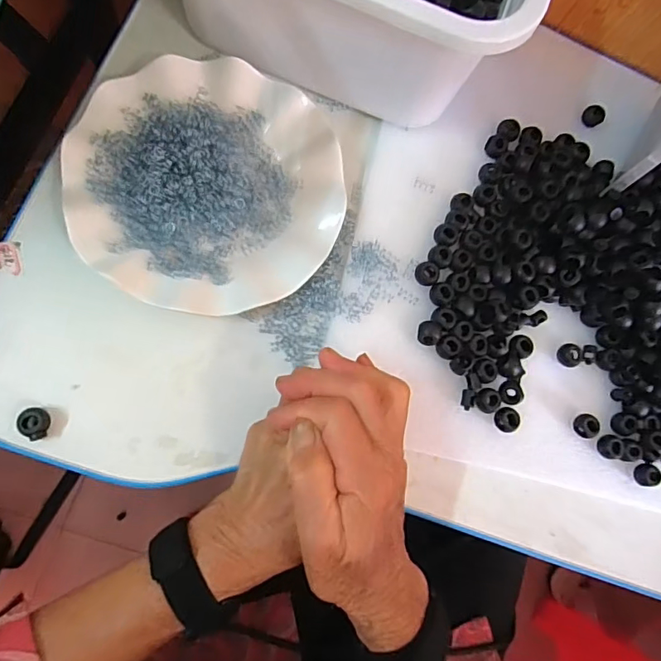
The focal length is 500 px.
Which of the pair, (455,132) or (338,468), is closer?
(338,468)

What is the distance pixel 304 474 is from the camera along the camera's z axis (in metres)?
0.25

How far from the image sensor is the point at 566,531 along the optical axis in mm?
367

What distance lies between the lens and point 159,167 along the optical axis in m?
0.33

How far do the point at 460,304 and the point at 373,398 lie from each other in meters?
0.13

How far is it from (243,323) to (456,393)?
161mm

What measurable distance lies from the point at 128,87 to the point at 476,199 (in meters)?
0.27

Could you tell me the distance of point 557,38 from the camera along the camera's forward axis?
18.08 inches

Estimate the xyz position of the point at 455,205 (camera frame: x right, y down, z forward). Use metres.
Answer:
(0.098, -0.097, 0.388)

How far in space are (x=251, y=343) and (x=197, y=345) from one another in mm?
36

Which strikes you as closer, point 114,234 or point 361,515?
point 361,515

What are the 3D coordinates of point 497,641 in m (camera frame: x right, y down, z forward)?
(0.149, 0.278, 0.445)

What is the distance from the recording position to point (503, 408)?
0.36m

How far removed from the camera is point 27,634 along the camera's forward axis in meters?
0.26

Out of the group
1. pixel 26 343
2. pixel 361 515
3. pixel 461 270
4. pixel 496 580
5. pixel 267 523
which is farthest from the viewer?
pixel 496 580

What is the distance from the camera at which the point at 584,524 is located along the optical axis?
0.37 meters

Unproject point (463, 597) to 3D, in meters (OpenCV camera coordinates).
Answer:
(0.118, 0.238, 0.443)

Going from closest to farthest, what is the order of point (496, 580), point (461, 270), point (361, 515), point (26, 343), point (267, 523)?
1. point (361, 515)
2. point (267, 523)
3. point (26, 343)
4. point (461, 270)
5. point (496, 580)

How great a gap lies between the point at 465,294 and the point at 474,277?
15 millimetres

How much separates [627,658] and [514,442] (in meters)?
0.75

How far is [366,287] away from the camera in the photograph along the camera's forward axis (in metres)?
0.36

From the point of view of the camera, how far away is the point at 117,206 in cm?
33.1

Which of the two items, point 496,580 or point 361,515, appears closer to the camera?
point 361,515
